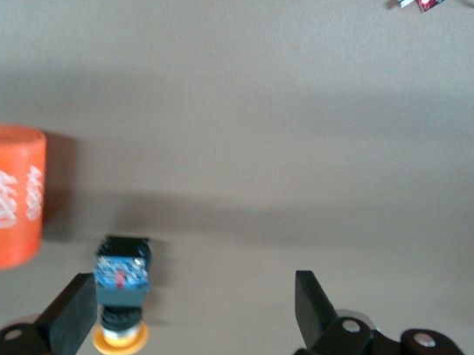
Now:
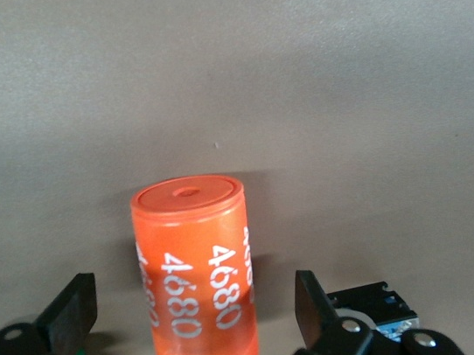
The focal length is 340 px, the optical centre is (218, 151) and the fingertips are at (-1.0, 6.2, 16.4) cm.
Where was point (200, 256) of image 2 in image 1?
out of view
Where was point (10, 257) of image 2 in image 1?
out of view
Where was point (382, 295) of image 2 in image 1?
[137, 243]
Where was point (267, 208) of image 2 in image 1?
[72, 163]
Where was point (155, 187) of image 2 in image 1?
out of view
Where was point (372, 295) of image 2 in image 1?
[131, 241]
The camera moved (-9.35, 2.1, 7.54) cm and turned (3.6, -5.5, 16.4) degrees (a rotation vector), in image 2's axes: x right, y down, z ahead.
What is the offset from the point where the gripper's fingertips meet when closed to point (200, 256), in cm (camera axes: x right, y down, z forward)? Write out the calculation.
Match in image 1: out of view, so can't triangulate
Estimated depth ~ 12.3 cm
Right of the camera = (x - centre x) * depth / focal length = (200 - 218) * 12.3 / 340 = -0.7 cm
Down from the camera = (y - centre y) * depth / focal length = (256 - 151) * 12.3 / 340 = 3.8 cm
Offset = (right, down, depth) - fingertips = (-0.7, 3.8, 12.3) - (-1.0, 6.2, 16.4) = (0.3, -2.4, -4.1) cm
If I closed now, would that point be between the fingertips? no
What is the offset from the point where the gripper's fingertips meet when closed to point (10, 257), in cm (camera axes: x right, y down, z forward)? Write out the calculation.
Match in image 1: out of view, so can't triangulate
Estimated depth ~ 16.4 cm
Right of the camera = (x - centre x) * depth / focal length = (10 - 218) * 16.4 / 340 = -10.0 cm
Down from the camera = (y - centre y) * depth / focal length = (257 - 151) * 16.4 / 340 = 5.1 cm
Offset = (right, down, depth) - fingertips = (-10.0, 5.1, 16.4) - (-1.0, 6.2, 16.4) = (-9.0, -1.1, 0.0) cm
If I closed now, would that point be between the fingertips? no
